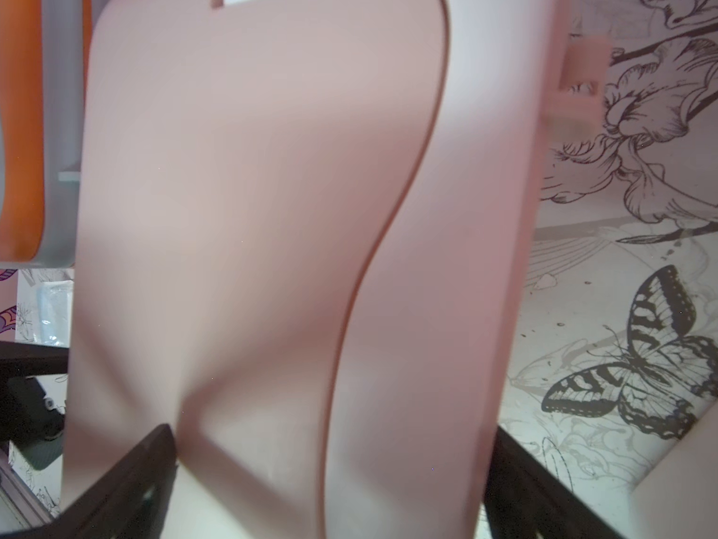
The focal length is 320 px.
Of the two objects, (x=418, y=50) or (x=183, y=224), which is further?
(x=183, y=224)

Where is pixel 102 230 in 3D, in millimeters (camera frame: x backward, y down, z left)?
(-102, -13, 90)

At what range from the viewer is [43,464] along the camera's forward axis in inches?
5.96

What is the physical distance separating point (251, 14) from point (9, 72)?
155 mm

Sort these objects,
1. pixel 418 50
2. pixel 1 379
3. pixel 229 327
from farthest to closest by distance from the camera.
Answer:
pixel 1 379 > pixel 229 327 > pixel 418 50

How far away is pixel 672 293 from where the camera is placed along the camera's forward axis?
0.577 feet

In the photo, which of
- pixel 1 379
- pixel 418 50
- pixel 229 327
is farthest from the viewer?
pixel 1 379

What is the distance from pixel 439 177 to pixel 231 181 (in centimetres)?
5.0

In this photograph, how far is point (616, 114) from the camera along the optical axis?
0.594ft

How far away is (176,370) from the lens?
0.304 ft

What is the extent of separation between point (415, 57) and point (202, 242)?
0.214ft

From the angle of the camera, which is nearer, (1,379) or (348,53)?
(348,53)

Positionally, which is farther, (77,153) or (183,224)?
(77,153)

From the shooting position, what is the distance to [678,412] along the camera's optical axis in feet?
0.58

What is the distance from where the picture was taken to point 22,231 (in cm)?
13.8

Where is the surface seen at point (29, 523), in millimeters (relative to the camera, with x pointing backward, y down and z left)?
(-460, 377, 523)

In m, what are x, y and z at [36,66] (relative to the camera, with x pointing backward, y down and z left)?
(-0.134, -0.090, 0.154)

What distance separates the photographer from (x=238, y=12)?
0.07m

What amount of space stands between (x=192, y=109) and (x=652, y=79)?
218 mm

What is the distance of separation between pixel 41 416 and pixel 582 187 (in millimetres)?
305

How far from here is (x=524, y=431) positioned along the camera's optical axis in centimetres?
20.1

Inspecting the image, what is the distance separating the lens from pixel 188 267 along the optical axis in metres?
0.09

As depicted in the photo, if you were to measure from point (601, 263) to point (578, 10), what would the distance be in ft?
0.42
